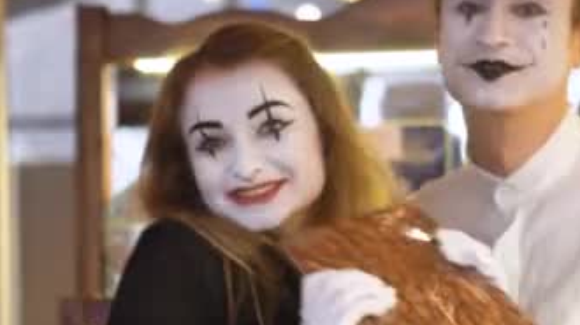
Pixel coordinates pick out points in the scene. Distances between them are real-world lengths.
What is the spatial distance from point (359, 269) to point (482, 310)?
12 centimetres

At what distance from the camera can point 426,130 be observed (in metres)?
2.76

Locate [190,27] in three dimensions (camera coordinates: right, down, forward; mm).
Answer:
(-168, -230, 2756)

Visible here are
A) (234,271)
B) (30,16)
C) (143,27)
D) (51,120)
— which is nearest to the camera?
(234,271)

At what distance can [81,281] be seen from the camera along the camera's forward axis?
2.90 metres

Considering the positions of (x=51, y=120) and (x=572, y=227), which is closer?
(x=572, y=227)

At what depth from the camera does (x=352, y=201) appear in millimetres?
1616

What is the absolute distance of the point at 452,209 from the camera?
1.72m

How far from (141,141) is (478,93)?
1.32 metres

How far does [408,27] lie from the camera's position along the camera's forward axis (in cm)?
280

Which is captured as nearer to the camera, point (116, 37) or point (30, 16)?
point (116, 37)

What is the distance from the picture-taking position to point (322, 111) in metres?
1.61

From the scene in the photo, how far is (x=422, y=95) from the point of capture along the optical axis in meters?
2.92

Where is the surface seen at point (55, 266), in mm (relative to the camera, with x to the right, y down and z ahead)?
(-1113, 492, 7687)

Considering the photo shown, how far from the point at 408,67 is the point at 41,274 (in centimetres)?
504

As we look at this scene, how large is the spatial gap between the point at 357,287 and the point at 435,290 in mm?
93

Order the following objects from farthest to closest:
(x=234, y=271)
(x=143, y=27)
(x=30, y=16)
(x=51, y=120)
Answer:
(x=51, y=120)
(x=30, y=16)
(x=143, y=27)
(x=234, y=271)

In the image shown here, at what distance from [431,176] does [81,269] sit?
25.7 inches

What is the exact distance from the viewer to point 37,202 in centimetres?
760

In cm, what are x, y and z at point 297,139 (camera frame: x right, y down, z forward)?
(1, -2, 158)

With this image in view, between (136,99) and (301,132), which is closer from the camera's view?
(301,132)

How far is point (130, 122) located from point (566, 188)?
1.34 metres

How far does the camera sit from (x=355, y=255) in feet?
4.91
